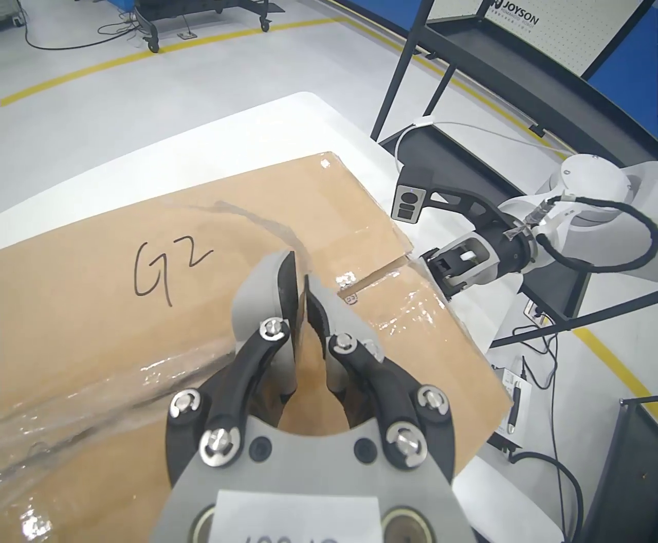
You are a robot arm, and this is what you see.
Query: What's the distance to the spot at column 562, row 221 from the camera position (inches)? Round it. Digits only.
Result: 9
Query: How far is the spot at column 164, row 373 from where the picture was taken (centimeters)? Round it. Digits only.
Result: 12
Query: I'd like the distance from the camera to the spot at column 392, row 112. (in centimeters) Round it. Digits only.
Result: 173
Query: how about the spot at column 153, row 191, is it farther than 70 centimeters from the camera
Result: no
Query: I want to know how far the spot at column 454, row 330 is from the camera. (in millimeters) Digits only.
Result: 165
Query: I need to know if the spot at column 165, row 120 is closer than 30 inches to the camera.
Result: no
